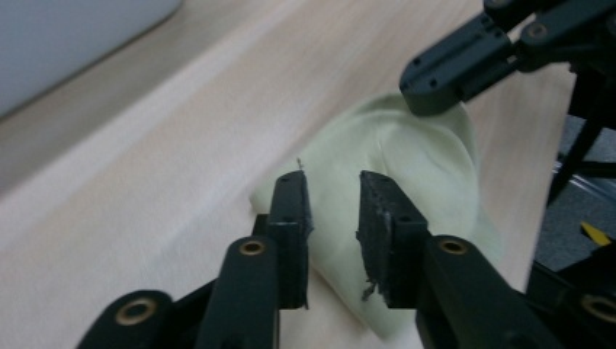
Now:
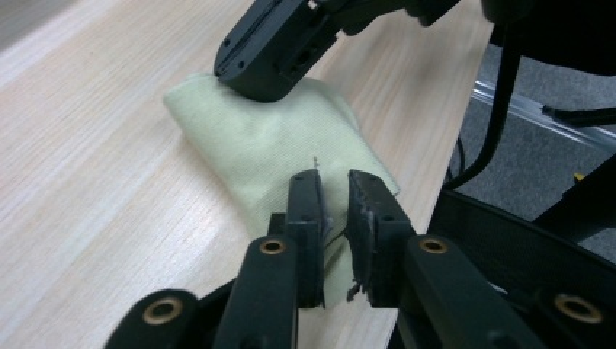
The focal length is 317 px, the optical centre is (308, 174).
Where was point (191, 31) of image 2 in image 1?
[311, 83]
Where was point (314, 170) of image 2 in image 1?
on the gripper
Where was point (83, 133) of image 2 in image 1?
[229, 173]
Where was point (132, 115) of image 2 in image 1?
[269, 161]
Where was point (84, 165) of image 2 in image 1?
[233, 204]
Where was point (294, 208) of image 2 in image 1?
on the gripper
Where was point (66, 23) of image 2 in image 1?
[205, 66]
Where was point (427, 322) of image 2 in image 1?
on the gripper
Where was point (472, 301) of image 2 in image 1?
on the gripper
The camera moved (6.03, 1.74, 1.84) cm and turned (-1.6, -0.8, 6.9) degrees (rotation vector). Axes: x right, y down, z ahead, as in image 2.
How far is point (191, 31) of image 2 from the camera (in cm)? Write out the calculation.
In image 1: (311, 83)
Lens distortion: small
With the camera's turn undone = (311, 83) rotated by (1.6, 0.8, -6.9) degrees = (304, 73)
Disparity in x = 304 − 191 = 113 px
Pixels from centre = 304 − 308 = -4 px
Depth = (focal length × move right − pixels from centre × move ahead) ÷ disparity = (317 × 6.03 − (-4) × 1.84) ÷ 113 = (1911.51 − (-7.36)) ÷ 113 = 1918.87 ÷ 113 = 17.0 cm
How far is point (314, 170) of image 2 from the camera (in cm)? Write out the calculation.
In image 1: it moves with the camera, so can't triangulate
Estimated depth ≈ 9.7 cm
